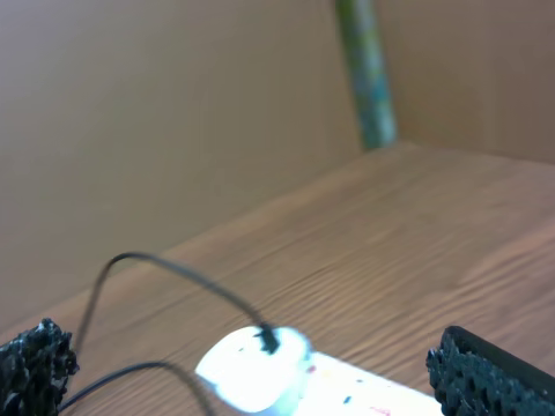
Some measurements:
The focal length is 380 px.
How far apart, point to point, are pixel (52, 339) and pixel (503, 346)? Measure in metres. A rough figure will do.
~0.32 metres.
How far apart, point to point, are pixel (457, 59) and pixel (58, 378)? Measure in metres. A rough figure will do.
~0.63 metres.
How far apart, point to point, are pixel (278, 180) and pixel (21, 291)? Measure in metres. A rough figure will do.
~0.45 metres.
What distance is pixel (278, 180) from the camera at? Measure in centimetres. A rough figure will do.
~69 centimetres.
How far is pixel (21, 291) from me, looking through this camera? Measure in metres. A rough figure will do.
~0.55 metres.
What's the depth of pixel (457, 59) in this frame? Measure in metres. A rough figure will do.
~0.56 metres.
